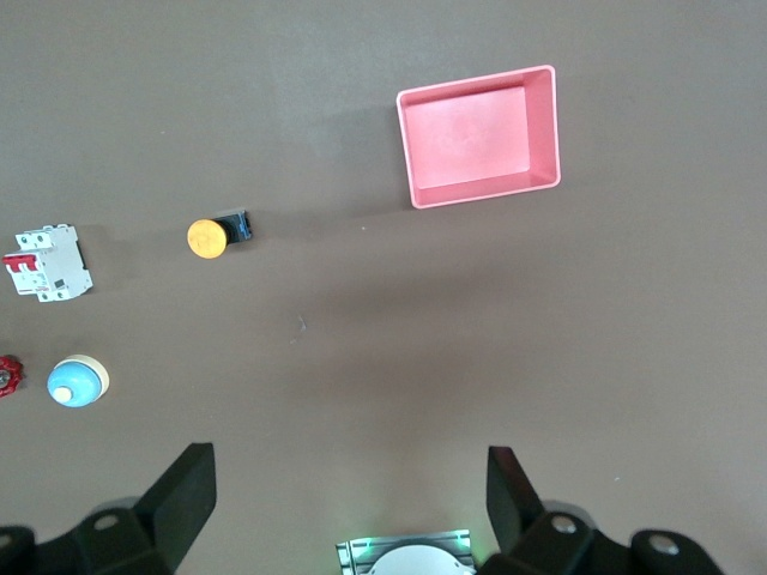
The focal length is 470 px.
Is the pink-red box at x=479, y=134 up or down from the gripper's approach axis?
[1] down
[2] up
[2]
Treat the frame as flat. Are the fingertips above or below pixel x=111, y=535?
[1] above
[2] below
[1]
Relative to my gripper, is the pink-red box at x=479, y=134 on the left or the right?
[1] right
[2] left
[1]
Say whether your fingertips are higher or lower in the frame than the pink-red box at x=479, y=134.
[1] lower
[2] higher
[1]
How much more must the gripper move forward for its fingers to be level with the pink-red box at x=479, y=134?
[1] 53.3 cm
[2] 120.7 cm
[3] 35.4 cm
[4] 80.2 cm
[3]
